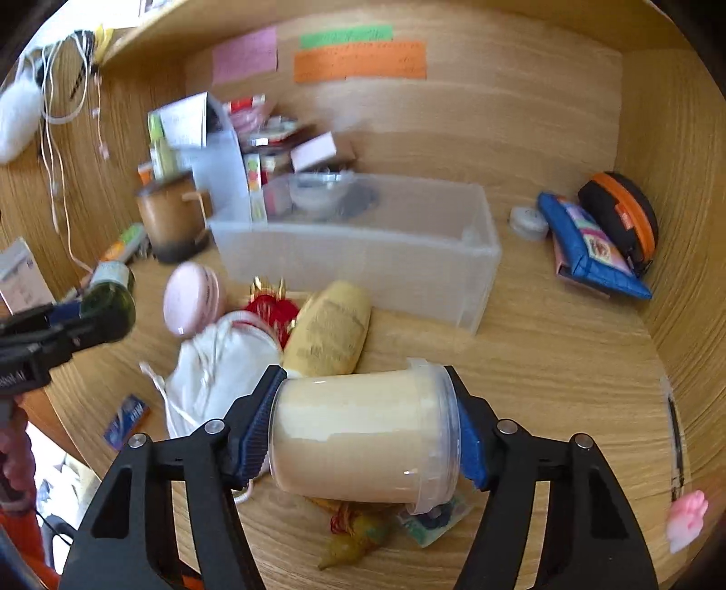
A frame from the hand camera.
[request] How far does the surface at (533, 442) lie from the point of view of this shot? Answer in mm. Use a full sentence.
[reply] The distance from the camera to the surface at (533, 442) is 61 mm.
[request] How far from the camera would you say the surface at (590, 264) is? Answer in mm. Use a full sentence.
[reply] The picture puts the surface at (590, 264) at a depth of 208 mm.
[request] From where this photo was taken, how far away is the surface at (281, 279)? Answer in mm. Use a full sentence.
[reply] The camera sees the surface at (281, 279) at a depth of 250 mm.
